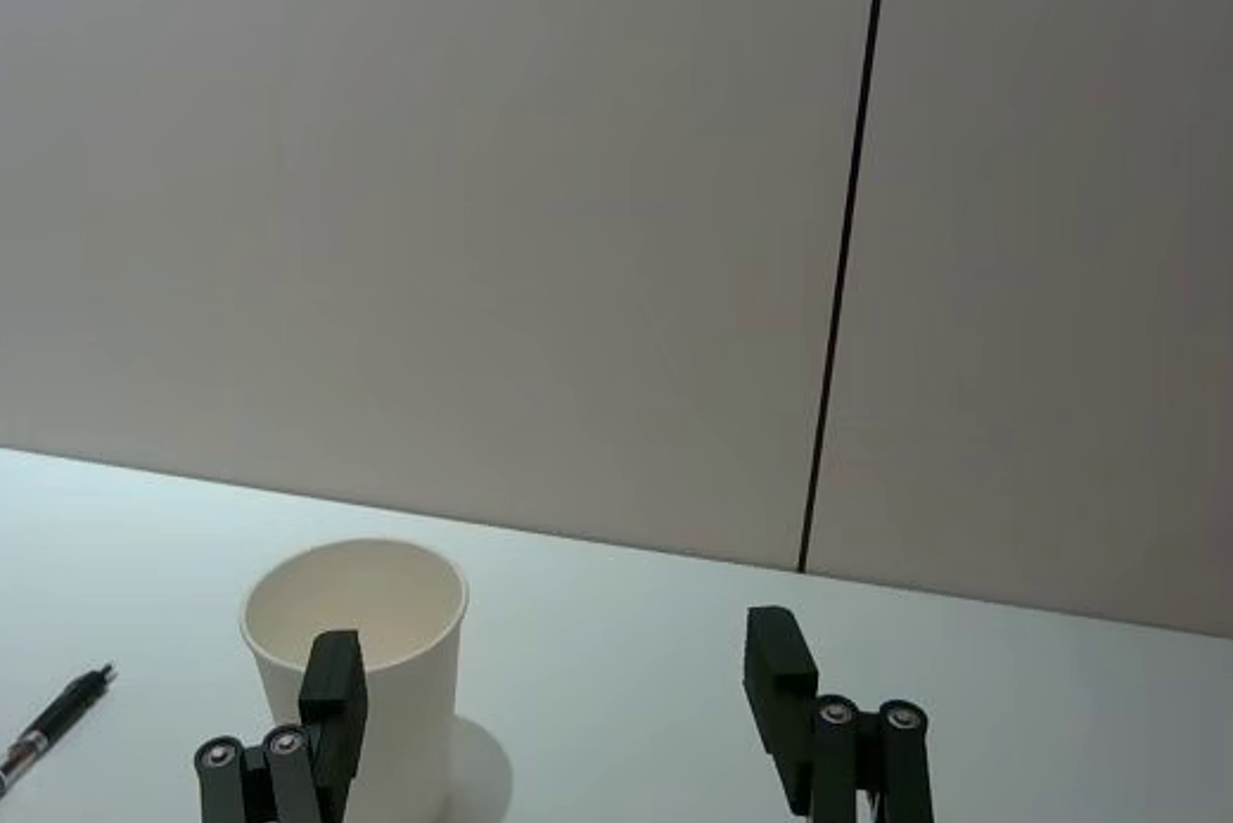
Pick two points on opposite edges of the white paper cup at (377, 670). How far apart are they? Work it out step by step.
Actual size ≈ 12.6 cm
Edge pixels: (332, 547), (433, 820)
Apparent size = √((433 − 332)² + (820 − 547)²) = 291 px
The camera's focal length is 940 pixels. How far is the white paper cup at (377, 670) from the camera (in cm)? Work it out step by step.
Depth = focal length × actual size / apparent size = 940 × 12.6 / 291 = 40.7 cm
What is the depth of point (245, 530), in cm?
61.5
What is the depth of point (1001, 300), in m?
0.480
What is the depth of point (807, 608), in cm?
54.6
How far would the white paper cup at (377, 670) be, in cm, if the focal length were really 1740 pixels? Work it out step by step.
Depth = focal length × actual size / apparent size = 1740 × 12.6 / 291 = 75.3 cm
